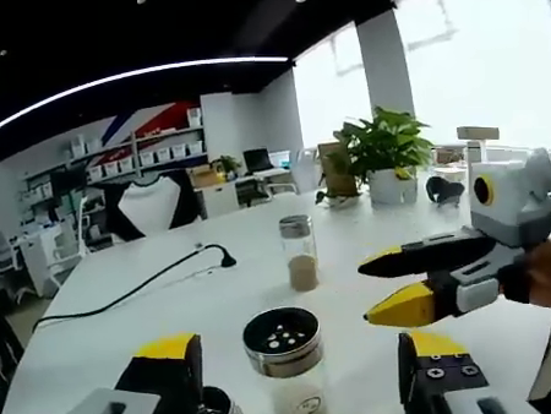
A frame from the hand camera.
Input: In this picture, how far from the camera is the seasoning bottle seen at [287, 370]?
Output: ~13.6 cm.
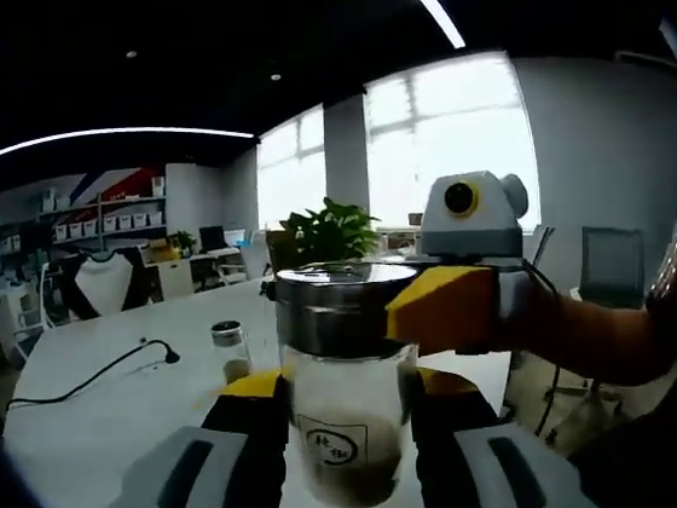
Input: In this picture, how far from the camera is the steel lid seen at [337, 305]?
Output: ~6.9 cm.
